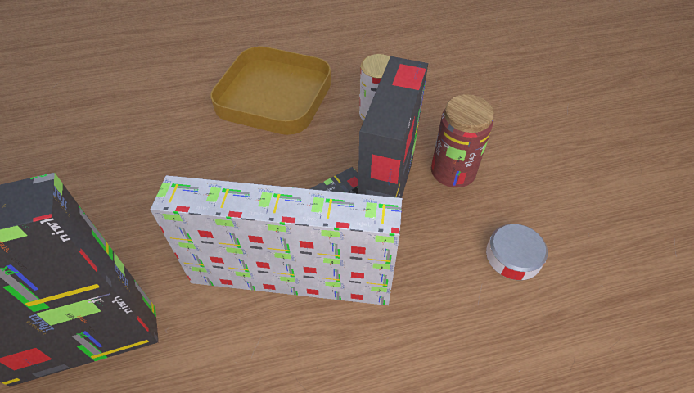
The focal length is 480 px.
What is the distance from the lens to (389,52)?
106.6 cm

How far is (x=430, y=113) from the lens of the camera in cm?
94.6

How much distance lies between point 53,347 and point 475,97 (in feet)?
2.231

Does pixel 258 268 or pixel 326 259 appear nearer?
pixel 326 259

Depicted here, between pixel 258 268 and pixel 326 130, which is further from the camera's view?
pixel 326 130

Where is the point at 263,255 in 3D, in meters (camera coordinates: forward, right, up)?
(0.622, -0.109, -0.076)

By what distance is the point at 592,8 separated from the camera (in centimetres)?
117.4

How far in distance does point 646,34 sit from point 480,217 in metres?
0.700

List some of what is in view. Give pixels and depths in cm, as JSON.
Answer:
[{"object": "box", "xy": [61, 286], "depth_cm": 50.2}, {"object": "jar", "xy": [461, 140], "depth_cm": 73.4}, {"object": "tray", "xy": [272, 90], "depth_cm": 98.4}]

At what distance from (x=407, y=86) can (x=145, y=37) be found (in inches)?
28.99

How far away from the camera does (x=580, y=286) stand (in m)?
0.715

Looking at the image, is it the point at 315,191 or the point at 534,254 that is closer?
the point at 315,191

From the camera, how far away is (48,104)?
3.160 ft

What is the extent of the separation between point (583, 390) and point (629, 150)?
478 mm

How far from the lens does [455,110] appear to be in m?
0.734

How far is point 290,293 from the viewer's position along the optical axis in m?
0.703

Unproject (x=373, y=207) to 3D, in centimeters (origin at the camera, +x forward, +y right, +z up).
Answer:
(56.9, 3.2, -1.3)

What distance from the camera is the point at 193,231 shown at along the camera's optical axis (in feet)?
1.956
